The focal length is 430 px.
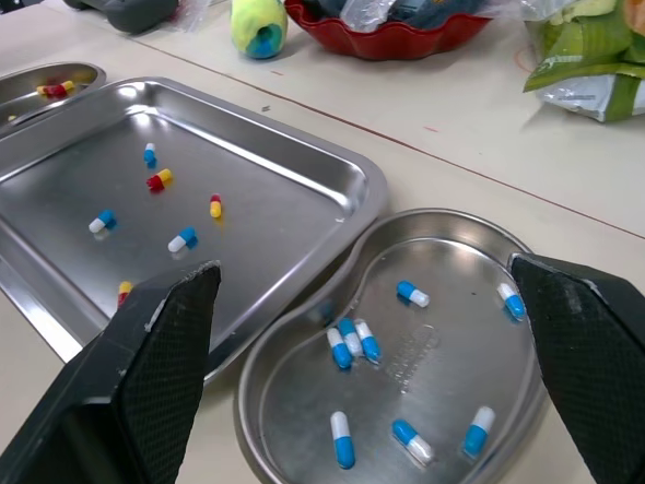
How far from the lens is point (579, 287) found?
0.244 feet

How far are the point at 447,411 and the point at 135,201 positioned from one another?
0.256m

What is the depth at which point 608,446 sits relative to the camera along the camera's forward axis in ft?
0.222

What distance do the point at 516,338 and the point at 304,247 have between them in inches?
5.21

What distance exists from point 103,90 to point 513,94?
0.378 meters

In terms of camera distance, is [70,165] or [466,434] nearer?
[466,434]

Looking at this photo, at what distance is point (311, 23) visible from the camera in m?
0.423

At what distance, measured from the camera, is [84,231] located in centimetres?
29.8

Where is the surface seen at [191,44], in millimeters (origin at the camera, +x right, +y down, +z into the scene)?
(-159, -240, 519)

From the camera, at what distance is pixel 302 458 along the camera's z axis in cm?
17.9

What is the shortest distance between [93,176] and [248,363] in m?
0.240

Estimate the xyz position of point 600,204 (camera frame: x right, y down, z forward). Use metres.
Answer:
(0.182, -0.024, 0.276)

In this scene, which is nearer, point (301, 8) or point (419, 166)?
point (419, 166)

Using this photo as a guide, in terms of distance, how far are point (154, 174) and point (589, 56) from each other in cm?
33.5

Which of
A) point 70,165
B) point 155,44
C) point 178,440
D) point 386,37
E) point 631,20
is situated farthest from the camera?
point 155,44

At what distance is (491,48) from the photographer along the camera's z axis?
0.450 metres

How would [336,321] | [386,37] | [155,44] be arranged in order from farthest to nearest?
[155,44]
[386,37]
[336,321]

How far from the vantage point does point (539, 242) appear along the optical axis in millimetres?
257

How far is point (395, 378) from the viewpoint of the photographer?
206mm

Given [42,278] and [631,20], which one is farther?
[631,20]

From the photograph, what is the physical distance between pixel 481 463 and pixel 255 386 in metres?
0.100

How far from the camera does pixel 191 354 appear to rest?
0.266 ft

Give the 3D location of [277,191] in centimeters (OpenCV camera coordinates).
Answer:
(-3.3, -3.7, 31.4)
